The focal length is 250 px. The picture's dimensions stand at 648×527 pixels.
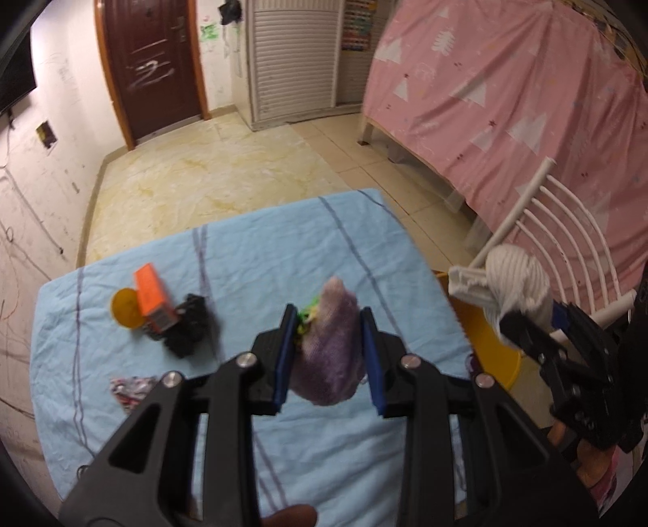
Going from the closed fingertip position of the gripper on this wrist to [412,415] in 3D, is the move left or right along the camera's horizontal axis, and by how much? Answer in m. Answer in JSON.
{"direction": "right", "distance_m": 0.024}

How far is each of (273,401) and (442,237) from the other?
144.7 cm

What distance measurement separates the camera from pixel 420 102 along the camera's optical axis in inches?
46.57

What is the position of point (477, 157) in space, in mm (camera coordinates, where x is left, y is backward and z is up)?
(-770, -1047, 506)

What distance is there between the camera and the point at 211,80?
1.739 metres

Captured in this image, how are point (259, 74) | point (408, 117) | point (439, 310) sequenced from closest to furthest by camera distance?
1. point (439, 310)
2. point (408, 117)
3. point (259, 74)

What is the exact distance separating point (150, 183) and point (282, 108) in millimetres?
1226

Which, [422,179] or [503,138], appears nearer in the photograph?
[503,138]

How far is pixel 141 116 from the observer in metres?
1.596

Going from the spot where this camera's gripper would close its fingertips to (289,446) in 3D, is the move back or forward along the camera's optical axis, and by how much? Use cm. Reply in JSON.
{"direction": "forward", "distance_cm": 3.0}

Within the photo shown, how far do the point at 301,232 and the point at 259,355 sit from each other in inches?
8.50

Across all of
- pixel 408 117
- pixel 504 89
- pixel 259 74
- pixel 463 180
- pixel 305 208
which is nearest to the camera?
pixel 305 208

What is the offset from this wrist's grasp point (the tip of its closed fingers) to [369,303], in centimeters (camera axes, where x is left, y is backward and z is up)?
(-4.2, -11.5, -1.2)

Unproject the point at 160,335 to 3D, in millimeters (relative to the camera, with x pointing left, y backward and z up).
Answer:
(147, -176, -70)

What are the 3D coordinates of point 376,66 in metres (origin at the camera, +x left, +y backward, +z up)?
(-0.319, -1.281, 1.249)

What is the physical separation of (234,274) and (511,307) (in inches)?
9.75

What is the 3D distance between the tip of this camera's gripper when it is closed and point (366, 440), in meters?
0.130

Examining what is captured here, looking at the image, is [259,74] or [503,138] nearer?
[503,138]

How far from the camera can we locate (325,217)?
30.3cm

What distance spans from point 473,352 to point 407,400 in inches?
8.30

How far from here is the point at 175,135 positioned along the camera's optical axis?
1.840m

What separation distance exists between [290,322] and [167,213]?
1563 millimetres

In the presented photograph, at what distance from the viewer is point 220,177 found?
1489 mm

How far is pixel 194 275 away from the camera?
24.5 centimetres

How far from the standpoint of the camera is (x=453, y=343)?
22.3cm

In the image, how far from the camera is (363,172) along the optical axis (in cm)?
160.1

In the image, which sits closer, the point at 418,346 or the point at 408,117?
the point at 418,346
